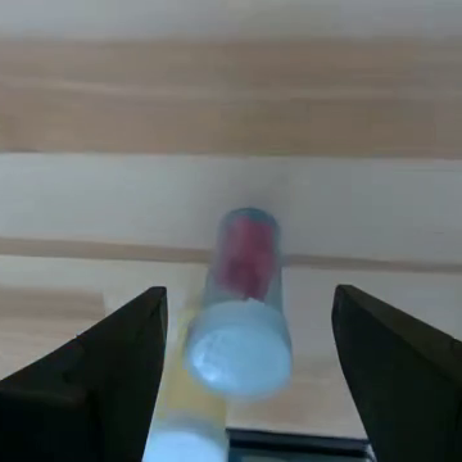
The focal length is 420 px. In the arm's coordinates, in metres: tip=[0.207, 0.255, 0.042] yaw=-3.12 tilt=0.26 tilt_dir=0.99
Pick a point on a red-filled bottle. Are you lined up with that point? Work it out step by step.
Red-filled bottle: pixel (239, 308)
Going straight down, the gripper lands at: (249, 304)
Gap right in the picture ~ -0.002 m
Gap up in the picture ~ 0.007 m
Picture right, in the arm's axes = (cos(yaw), sin(yaw)) = (cos(-3.12), sin(-3.12)) = (-1.000, -0.022)
Picture up, in the arm's axes = (-sin(yaw), cos(yaw)) = (0.022, -1.000)
Move = gap right * picture right + gap up * picture up = -0.002 * (-1.000, -0.022) + 0.007 * (0.022, -1.000) = (0.002, -0.007) m
New position = tip + move = (0.207, 0.255) + (0.002, -0.007) = (0.209, 0.248) m
Distance to move = sqrt(0.002**2 + (-0.007)**2) = 0.007 m
Lined up (within 0.02 m)? 0.007 < 0.02, so yes
